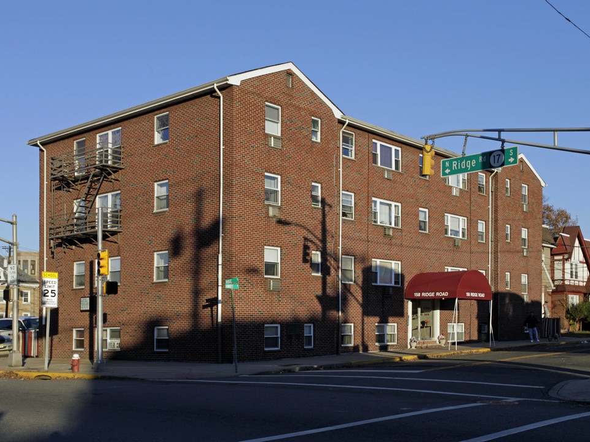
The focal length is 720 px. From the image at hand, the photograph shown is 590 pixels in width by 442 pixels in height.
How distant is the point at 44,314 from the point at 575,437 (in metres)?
31.8

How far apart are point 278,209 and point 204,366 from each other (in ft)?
23.7

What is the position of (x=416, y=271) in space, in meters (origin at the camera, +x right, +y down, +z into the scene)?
(6.21, 2.60, 36.84)

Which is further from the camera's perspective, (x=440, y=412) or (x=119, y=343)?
(x=119, y=343)

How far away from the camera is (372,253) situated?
1346 inches

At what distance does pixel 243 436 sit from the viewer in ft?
34.9

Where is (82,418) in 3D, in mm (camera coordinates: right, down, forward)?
(-3669, 3415, 12400)

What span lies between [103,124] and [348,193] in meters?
11.8

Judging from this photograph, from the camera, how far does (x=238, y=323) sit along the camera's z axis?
89.6ft

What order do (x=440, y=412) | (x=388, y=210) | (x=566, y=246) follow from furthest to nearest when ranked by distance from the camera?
(x=566, y=246)
(x=388, y=210)
(x=440, y=412)

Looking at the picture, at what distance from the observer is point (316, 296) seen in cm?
3080

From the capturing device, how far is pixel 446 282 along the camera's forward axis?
111 feet

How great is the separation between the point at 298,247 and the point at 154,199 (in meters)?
6.54

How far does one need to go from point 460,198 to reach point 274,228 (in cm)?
1548

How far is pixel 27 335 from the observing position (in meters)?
35.2

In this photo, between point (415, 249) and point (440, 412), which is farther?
point (415, 249)

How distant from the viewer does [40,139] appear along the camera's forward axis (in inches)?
1420

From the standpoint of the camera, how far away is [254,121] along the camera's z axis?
28.8 meters

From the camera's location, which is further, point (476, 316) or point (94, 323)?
point (476, 316)

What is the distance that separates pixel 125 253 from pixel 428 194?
53.2 feet

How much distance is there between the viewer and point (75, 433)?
10955 mm

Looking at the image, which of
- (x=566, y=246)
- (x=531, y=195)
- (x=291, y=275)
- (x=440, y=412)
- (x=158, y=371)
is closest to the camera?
(x=440, y=412)

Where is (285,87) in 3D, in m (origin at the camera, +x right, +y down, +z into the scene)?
(-0.40, -5.63, 30.31)
